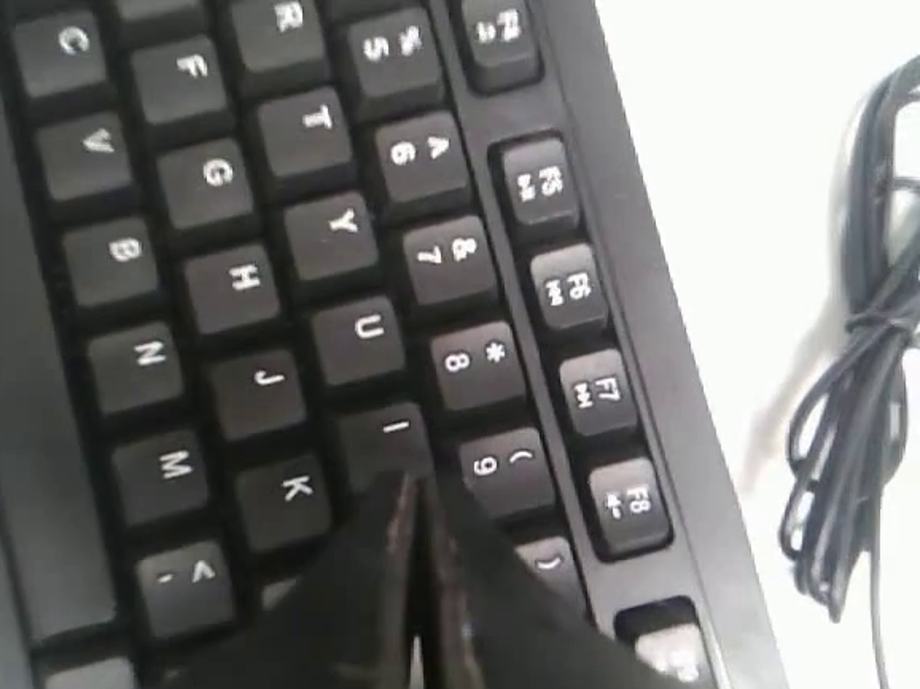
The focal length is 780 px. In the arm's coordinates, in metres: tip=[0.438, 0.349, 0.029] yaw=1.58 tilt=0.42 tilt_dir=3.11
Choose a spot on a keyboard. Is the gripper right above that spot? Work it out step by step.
Keyboard: pixel (188, 271)
Where the gripper would land: (415, 553)
Offset right in the image ≈ -0.040 m
Offset up in the image ≈ 0.047 m
Image right, in the arm's axes = (cos(yaw), sin(yaw)) = (cos(1.58), sin(1.58)) = (-0.009, 1.000)
Image up, in the arm's axes = (-sin(yaw), cos(yaw)) = (-1.000, -0.009)
Move = offset right × image right + offset up × image up = -0.040 × (-0.009, 1.000) + 0.047 × (-1.000, -0.009) = (-0.047, -0.040) m
New position = tip + move = (0.438, 0.349) + (-0.047, -0.040) = (0.391, 0.309) m
Length of the move = √((-0.047)² + (-0.040)²) = 0.062 m
Lined up (within 0.02 m)? 0.062 ≥ 0.02, so no
